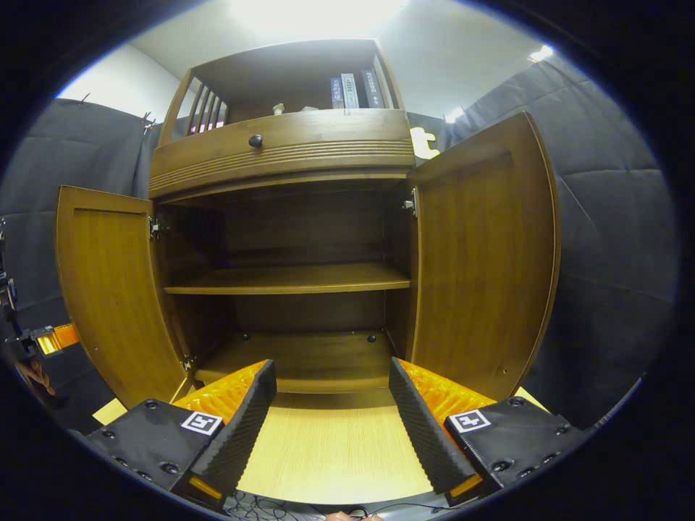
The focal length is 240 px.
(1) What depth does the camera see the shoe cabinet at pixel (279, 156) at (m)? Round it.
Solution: 0.37m
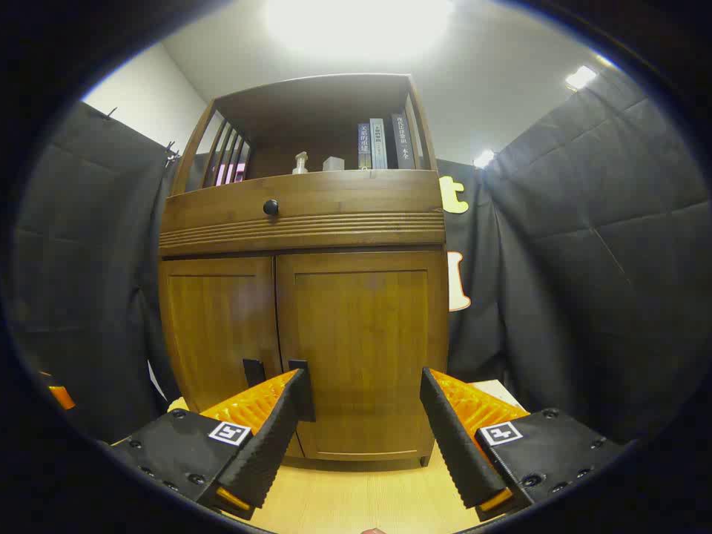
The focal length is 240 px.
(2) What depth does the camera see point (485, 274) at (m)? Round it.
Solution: 1.03m
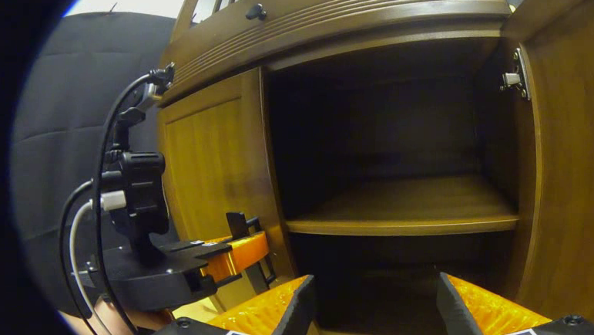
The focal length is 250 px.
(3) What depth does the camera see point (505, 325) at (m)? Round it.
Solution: 0.05m
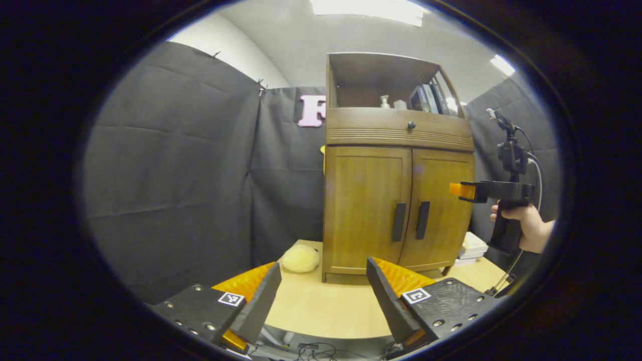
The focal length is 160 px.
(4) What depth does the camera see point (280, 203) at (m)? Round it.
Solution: 1.33m
